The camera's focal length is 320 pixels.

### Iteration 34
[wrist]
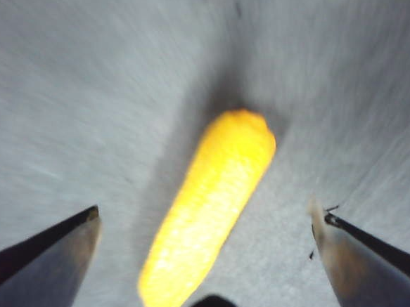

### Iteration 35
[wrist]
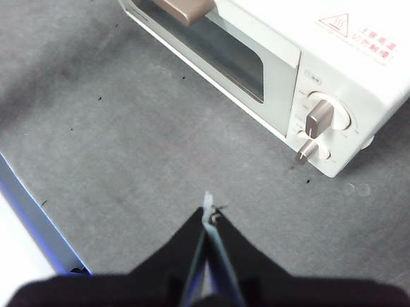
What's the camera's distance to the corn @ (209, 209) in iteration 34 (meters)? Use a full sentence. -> The camera sees the corn @ (209, 209) in iteration 34 at a depth of 0.176 m.
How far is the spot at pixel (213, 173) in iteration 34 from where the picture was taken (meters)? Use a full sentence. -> The spot at pixel (213, 173) in iteration 34 lies at roughly 0.174 m from the camera.
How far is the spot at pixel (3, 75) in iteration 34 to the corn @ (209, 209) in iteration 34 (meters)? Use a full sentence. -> Going straight from the spot at pixel (3, 75) in iteration 34 to the corn @ (209, 209) in iteration 34 covers 0.161 m.
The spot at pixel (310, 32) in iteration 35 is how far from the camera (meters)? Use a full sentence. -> The spot at pixel (310, 32) in iteration 35 is at a depth of 0.198 m.
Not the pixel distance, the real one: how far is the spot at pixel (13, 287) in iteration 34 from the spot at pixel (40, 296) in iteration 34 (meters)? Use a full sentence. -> The spot at pixel (40, 296) in iteration 34 lies at a distance from the spot at pixel (13, 287) in iteration 34 of about 0.013 m.
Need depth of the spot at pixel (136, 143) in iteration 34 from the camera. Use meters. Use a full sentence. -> The spot at pixel (136, 143) in iteration 34 has a depth from the camera of 0.210 m.
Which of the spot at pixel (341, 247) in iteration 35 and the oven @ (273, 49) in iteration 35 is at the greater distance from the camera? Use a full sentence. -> Ranking the spot at pixel (341, 247) in iteration 35 and the oven @ (273, 49) in iteration 35 by depth, the farther comes out as the spot at pixel (341, 247) in iteration 35.
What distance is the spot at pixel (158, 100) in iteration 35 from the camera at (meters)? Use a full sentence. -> The camera sees the spot at pixel (158, 100) in iteration 35 at a depth of 0.435 m.
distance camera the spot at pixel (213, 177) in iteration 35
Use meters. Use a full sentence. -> The z-distance from the camera to the spot at pixel (213, 177) in iteration 35 is 0.389 m.
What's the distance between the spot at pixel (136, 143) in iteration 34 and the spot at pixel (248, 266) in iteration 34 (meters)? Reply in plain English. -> Straight-line distance, the spot at pixel (136, 143) in iteration 34 to the spot at pixel (248, 266) in iteration 34: 0.114 m.
